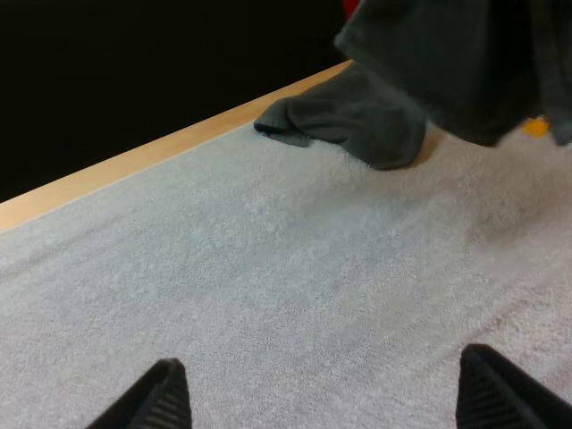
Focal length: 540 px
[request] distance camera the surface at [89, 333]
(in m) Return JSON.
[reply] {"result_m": 0.421}
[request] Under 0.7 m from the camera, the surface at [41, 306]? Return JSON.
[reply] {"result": true}
